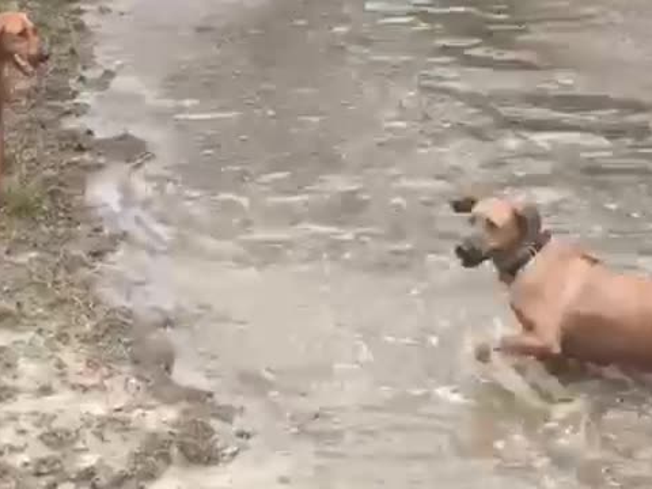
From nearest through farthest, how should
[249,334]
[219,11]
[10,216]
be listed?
[249,334]
[10,216]
[219,11]

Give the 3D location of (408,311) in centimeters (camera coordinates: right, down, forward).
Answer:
(38, 31, 726)

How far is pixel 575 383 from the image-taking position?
653cm

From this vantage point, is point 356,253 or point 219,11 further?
point 219,11

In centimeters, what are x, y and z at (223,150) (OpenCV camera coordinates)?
(-64, -59, 989)

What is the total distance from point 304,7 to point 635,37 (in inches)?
121

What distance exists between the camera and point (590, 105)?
10719 mm

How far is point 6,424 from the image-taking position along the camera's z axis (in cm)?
605

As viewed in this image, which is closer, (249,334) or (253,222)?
(249,334)

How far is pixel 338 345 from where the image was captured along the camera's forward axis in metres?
6.91

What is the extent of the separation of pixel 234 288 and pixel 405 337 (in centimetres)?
99

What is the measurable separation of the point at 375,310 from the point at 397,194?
1.75 meters

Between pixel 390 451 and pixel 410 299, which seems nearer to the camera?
pixel 390 451

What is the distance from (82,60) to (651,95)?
4319mm

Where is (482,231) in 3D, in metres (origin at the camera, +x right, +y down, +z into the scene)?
(0.65, -0.05, 6.53)

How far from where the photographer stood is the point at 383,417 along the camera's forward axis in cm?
628

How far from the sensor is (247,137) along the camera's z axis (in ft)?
33.4

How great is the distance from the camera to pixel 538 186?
355 inches

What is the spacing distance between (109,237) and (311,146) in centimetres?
207

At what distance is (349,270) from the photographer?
7.77 m

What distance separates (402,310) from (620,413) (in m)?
1.32

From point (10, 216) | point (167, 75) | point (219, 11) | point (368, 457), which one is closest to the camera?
point (368, 457)

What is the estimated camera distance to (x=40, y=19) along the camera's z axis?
1345 centimetres
